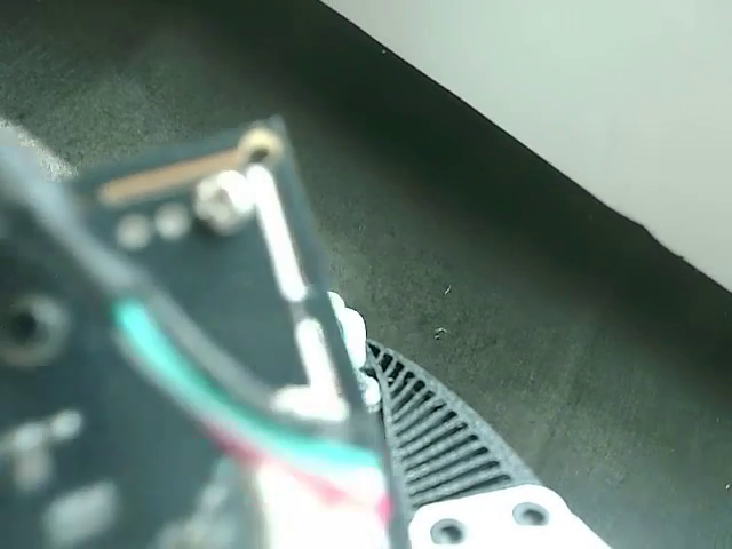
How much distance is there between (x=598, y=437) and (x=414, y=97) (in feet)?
1.02

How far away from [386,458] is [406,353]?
27.9 centimetres

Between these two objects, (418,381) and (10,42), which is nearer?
(418,381)

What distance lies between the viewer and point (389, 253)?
39.4cm

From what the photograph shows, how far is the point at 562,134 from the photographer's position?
42.6cm

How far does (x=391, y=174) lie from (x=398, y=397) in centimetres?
32.7

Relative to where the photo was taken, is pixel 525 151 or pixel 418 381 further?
pixel 525 151

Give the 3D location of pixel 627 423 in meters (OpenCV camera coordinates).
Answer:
(0.188, 0.113, 0.393)

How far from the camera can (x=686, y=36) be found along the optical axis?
12.38 inches

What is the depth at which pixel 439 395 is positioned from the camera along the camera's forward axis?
10.7 centimetres

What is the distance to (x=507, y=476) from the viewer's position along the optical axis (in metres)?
0.09

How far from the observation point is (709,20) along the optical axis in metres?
0.30

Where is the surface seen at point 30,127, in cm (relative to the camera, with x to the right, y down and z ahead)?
(-24.5, -10.4, 36.2)

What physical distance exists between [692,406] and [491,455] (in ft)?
1.31

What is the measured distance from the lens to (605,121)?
15.55 inches

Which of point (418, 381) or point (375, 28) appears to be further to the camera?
point (375, 28)

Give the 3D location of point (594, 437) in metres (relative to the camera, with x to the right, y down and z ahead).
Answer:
(0.159, 0.120, 0.384)

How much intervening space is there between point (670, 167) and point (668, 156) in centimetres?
1.2

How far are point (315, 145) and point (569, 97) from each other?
19.9 centimetres

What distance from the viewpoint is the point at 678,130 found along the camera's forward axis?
0.37m

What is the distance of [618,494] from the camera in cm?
37.2
